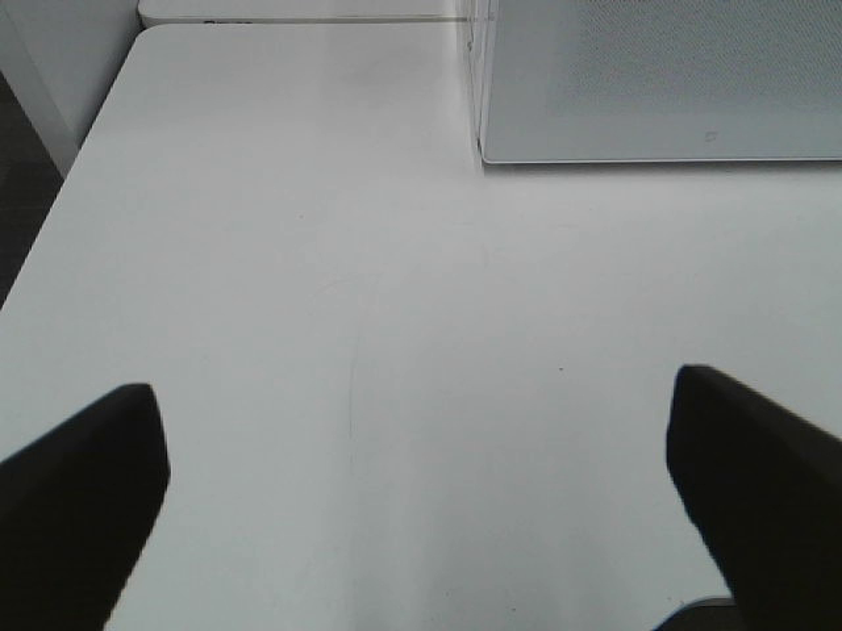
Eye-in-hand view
Identify whether the microwave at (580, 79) is left or right of the gripper in the image.
Answer: right
how far ahead along the gripper direction is the microwave
Answer: 15.0 in
